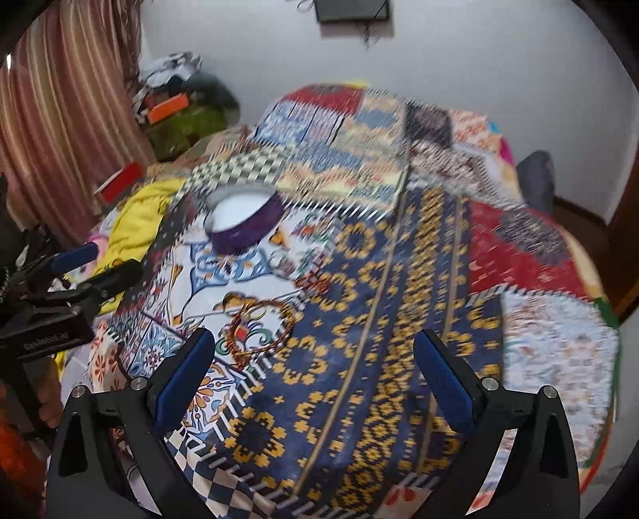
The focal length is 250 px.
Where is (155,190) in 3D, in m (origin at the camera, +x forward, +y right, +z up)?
(0.504, -0.383, 0.182)

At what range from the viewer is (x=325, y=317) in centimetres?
20.7

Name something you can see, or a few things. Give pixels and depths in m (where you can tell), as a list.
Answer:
- box (243, 223): 0.255 m
- dark screen (352, 10)
- thin coppery bangle (261, 327)

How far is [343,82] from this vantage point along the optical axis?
1177 mm

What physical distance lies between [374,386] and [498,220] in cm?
24.5

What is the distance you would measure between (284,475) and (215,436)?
0.053 metres

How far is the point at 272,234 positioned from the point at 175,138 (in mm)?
1576

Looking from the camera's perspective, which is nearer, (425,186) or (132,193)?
(425,186)

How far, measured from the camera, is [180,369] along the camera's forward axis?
3.02 inches

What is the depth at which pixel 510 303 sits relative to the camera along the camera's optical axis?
14.7 centimetres

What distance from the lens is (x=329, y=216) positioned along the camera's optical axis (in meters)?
0.286

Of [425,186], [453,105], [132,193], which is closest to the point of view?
[425,186]

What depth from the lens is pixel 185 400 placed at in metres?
0.075

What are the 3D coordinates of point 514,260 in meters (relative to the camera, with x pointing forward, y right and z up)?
(0.177, 0.194, 0.004)

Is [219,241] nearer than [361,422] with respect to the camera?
No

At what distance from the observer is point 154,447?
0.040 m

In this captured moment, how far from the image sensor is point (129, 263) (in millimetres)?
136

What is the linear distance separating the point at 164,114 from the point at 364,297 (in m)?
1.661
